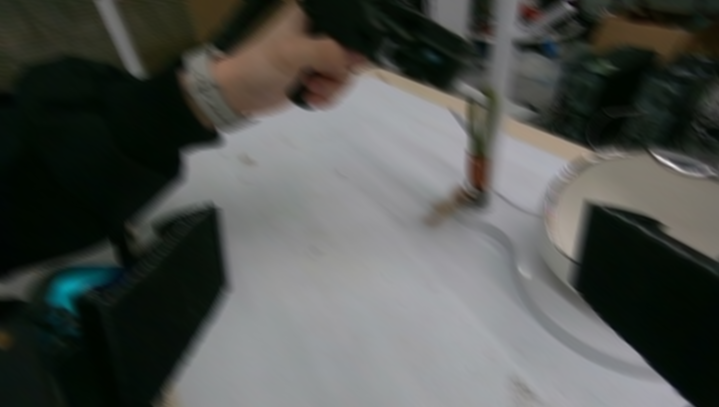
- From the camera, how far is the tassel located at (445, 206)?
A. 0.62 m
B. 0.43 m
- B. 0.43 m
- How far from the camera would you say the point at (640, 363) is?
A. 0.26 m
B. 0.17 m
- A. 0.26 m
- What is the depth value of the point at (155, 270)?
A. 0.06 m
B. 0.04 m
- A. 0.06 m
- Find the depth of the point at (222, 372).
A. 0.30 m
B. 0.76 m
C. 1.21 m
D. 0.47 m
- A. 0.30 m
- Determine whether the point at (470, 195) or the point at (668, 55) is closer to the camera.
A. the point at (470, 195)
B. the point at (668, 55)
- A. the point at (470, 195)
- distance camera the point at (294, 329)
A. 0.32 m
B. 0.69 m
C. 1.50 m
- A. 0.32 m
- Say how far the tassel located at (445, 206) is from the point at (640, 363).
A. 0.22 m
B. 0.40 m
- A. 0.22 m
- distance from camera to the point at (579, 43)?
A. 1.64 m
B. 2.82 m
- B. 2.82 m
